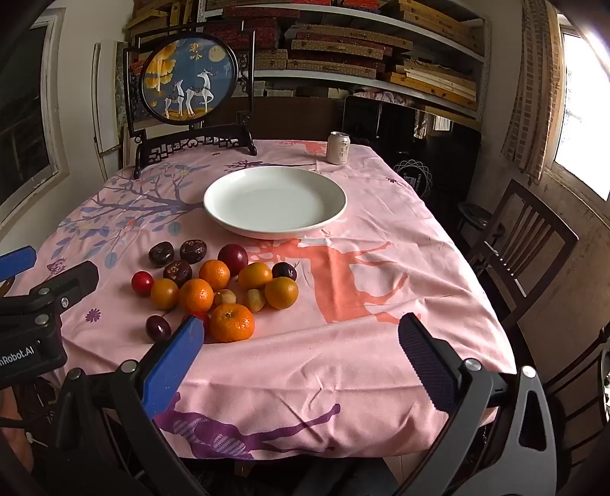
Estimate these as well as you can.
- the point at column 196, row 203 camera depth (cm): 42.5
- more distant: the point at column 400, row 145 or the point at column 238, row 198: point at column 400, row 145
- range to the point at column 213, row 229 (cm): 36.8
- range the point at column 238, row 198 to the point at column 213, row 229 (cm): 9.7
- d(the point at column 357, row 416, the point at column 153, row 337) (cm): 20.8
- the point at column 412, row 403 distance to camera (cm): 17.1
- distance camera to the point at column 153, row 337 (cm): 18.9
